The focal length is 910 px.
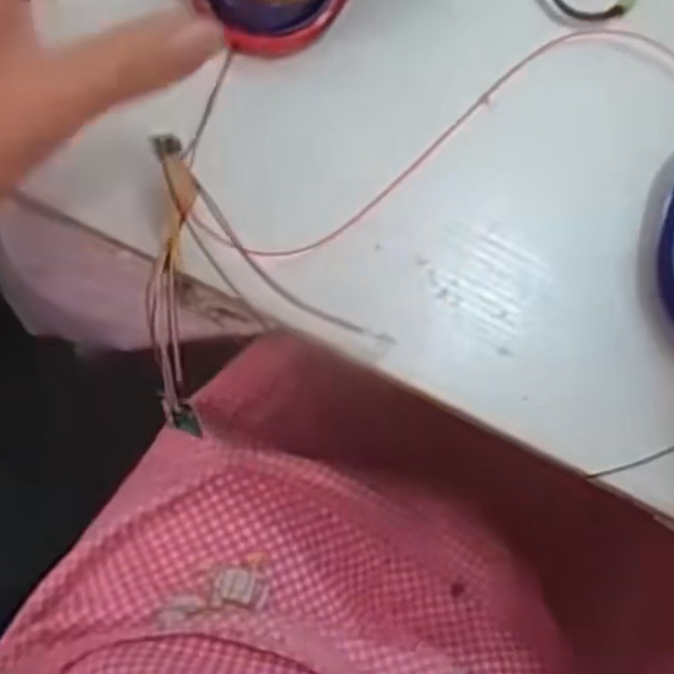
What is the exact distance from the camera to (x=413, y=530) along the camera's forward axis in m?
0.545

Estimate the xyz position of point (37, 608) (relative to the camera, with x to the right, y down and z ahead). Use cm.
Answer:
(-16.2, 14.7, 48.7)

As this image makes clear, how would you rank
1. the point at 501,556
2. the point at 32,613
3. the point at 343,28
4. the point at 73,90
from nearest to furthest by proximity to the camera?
the point at 73,90
the point at 343,28
the point at 32,613
the point at 501,556

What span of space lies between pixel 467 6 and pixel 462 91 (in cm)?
3.4

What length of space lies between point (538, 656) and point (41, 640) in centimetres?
28.0

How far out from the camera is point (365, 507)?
21.28 inches

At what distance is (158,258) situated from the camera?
35.6cm

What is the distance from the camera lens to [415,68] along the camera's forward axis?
39.4 cm

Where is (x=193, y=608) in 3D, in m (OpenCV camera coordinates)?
(-0.075, 0.142, 0.471)

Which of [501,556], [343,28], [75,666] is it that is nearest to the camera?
[343,28]

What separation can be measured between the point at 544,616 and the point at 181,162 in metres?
0.343

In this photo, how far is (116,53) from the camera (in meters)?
0.278

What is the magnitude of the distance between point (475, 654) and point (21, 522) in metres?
0.700

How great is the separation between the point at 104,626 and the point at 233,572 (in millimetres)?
71

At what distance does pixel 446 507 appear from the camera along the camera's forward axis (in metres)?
0.543

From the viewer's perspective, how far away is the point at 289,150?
0.397m

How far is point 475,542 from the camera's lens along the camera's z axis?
54.1 cm

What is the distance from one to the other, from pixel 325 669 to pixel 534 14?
1.031 ft

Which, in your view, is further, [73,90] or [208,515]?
[208,515]

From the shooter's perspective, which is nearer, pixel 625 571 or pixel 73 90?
pixel 73 90

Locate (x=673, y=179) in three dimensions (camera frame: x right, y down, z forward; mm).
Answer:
(135, -63, 364)

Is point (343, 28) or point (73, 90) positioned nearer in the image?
point (73, 90)

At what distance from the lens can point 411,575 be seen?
0.545 metres
